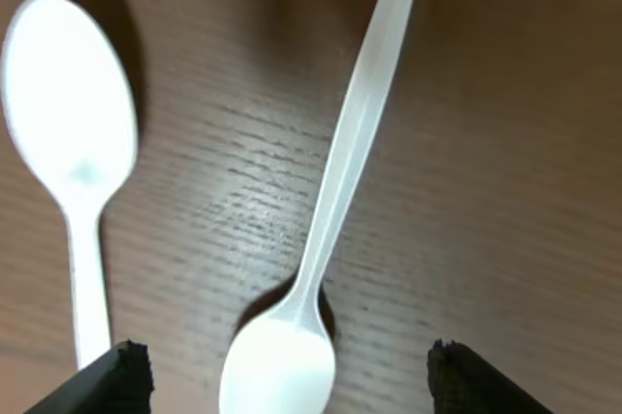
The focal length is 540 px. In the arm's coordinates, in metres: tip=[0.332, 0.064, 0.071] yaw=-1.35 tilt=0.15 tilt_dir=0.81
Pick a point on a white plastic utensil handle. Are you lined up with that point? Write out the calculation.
White plastic utensil handle: at (382, 47)
Where the gripper would land: (303, 208)
Offset right in the picture ≈ 0.021 m
Offset up in the picture ≈ 0.050 m
Picture right, in the arm's axes = (cos(yaw), sin(yaw)) = (cos(-1.35), sin(-1.35)) = (0.219, -0.976)
Picture up, in the arm's axes = (-sin(yaw), cos(yaw)) = (0.976, 0.219)
Move = offset right * picture right + offset up * picture up = 0.021 * (0.219, -0.976) + 0.050 * (0.976, 0.219) = (0.053, -0.010) m
Target = tip + move = (0.332, 0.064) + (0.053, -0.010) = (0.385, 0.054) m
Length of the move = sqrt(0.053^2 + (-0.010)^2) = 0.054 m
Lined up (within 0.02 m)? 0.054 >= 0.02, so no
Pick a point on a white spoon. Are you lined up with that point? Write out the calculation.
White spoon: at (277, 373)
Where the gripper would land: (303, 208)
Offset right in the picture ≈ -0.007 m
Offset up in the picture ≈ -0.065 m
Picture right, in the arm's axes = (cos(yaw), sin(yaw)) = (cos(-1.35), sin(-1.35)) = (0.219, -0.976)
Picture up, in the arm's axes = (-sin(yaw), cos(yaw)) = (0.976, 0.219)
Move = offset right * picture right + offset up * picture up = -0.007 * (0.219, -0.976) + (-0.065) * (0.976, 0.219) = (-0.065, -0.007) m
Target = tip + move = (0.332, 0.064) + (-0.065, -0.007) = (0.267, 0.057) m
Length of the move = sqrt((-0.065)^2 + (-0.007)^2) = 0.065 m
Lined up (within 0.02 m)? 0.065 >= 0.02, so no
